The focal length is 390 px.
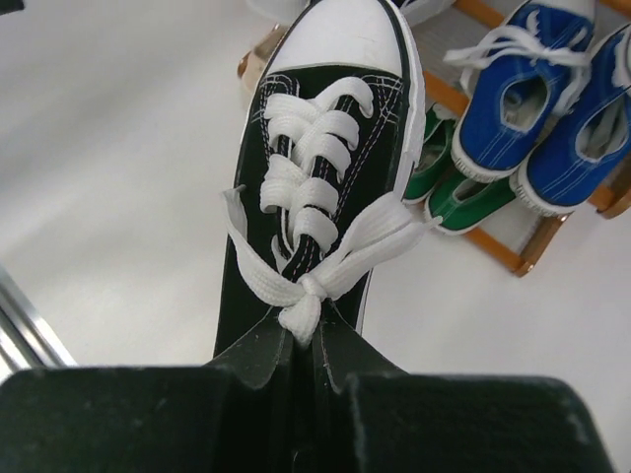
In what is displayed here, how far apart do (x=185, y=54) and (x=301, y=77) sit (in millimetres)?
522

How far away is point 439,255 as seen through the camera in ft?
1.70

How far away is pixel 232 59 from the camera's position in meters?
0.60

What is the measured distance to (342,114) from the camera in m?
0.15

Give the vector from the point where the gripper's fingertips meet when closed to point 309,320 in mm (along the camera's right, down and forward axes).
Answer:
(2, 1, -47)

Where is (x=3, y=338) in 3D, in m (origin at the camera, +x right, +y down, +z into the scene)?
(-0.386, 0.122, 0.472)

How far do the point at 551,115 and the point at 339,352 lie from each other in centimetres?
36.5

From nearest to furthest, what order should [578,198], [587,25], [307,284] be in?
1. [307,284]
2. [578,198]
3. [587,25]

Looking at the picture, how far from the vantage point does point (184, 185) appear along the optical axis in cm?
53.8

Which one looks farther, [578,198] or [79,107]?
[79,107]

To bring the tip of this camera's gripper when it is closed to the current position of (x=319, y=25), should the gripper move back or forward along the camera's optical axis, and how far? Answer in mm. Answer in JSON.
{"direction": "forward", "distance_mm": 34}

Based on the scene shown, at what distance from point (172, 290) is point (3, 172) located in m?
0.30

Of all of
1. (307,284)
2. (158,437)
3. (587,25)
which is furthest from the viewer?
(587,25)

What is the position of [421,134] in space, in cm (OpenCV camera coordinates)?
(4.7, -4.6, 17.0)

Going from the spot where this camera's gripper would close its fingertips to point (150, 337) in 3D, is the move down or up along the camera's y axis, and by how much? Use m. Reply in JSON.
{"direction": "down", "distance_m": 0.101}

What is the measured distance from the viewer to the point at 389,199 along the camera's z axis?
4.97 inches

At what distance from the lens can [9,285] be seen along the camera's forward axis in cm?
49.3

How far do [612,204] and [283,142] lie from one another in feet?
1.22

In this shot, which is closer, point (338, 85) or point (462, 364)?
point (338, 85)

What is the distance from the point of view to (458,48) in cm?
43.9

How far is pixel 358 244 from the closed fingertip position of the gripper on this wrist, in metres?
0.04

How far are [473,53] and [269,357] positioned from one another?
1.323 feet

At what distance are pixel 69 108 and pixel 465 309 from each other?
2.082 ft

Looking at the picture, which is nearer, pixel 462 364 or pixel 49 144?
pixel 462 364

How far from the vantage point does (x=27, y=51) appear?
59.9cm

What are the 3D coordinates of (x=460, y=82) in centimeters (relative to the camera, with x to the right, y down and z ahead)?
(15.5, -16.8, 40.9)

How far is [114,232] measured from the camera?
51.6 centimetres
